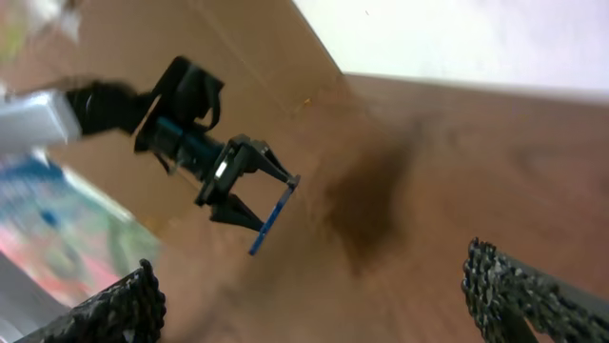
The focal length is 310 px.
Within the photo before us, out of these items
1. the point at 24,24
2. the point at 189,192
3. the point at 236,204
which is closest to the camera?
the point at 236,204

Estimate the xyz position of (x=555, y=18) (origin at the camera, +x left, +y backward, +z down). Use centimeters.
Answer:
(-27.1, -32.7, -16.2)

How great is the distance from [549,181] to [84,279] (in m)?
1.25

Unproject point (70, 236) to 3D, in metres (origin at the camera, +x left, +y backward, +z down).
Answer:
(0.724, -0.958, 0.209)

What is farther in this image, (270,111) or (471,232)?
(270,111)

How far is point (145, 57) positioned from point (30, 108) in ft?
1.92

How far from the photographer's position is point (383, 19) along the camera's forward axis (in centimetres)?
59.9

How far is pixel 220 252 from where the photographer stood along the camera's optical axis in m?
0.67

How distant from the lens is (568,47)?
338mm

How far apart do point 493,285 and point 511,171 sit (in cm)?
34.0

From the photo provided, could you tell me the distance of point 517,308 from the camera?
0.07 meters

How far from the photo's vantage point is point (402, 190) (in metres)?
0.45

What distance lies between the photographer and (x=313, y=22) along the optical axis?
910mm

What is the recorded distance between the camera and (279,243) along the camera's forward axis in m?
0.55

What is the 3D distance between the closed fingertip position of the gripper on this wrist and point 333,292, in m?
0.33

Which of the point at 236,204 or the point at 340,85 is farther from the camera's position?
the point at 340,85

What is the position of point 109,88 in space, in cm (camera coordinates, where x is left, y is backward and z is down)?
(21.4, -34.2, -9.2)

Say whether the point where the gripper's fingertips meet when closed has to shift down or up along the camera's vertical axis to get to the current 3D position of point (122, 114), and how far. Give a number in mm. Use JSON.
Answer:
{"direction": "up", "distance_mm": 98}

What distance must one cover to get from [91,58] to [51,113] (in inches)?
23.77

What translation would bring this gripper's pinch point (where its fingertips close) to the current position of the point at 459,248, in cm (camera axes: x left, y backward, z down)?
(-17.0, -23.6, 4.9)

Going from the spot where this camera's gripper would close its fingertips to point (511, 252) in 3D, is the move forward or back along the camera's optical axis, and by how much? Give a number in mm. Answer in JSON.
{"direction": "forward", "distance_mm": 199}

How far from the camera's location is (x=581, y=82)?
353 millimetres

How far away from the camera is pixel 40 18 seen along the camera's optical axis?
75.4cm

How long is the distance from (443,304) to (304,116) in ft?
2.36

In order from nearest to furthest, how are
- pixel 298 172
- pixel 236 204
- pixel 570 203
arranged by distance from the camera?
1. pixel 570 203
2. pixel 236 204
3. pixel 298 172

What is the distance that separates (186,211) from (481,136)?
88.8cm

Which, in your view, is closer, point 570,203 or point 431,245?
point 570,203
